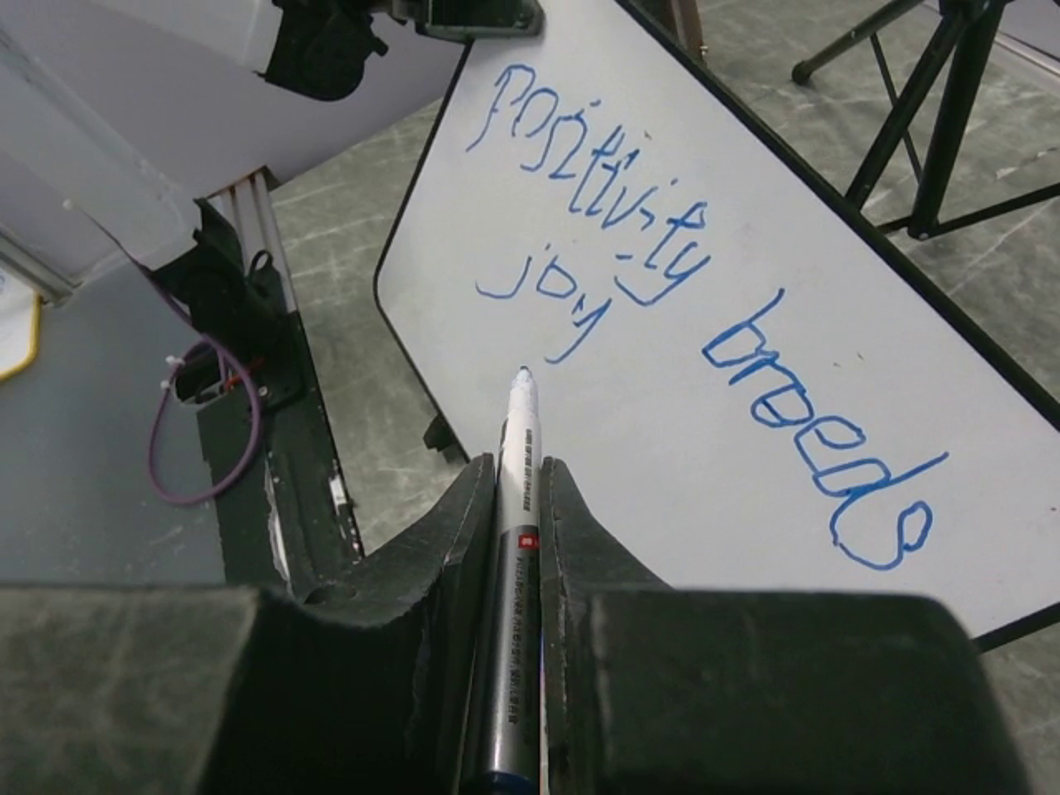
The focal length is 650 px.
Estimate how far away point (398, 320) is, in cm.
51.8
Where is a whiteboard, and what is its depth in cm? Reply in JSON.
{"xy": [608, 199], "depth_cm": 34.4}
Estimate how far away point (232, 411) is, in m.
0.633
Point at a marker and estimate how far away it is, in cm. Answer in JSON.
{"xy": [502, 752], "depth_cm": 8.2}
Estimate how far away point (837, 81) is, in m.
0.643
